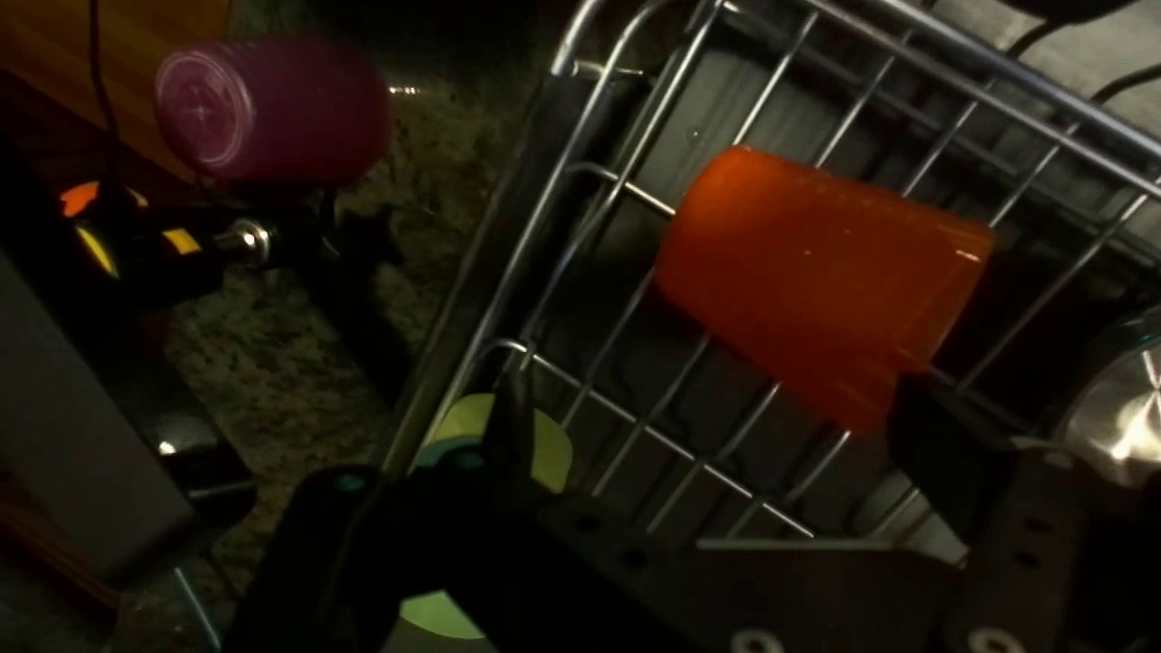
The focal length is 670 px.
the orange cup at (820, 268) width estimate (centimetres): 9
